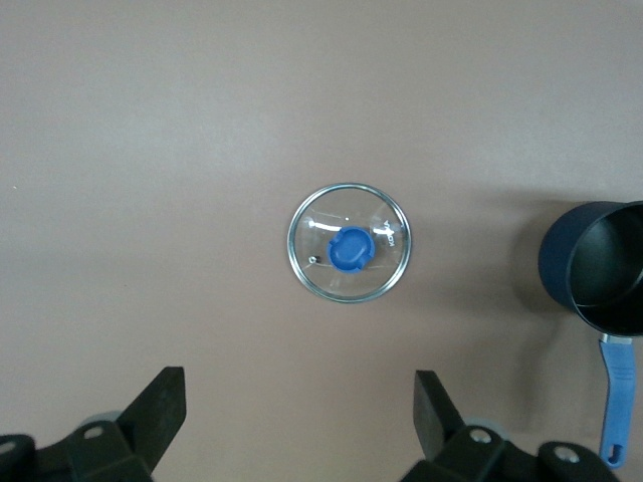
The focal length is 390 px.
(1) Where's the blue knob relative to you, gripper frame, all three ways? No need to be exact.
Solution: right 4 cm / up 3 cm / forward 34 cm
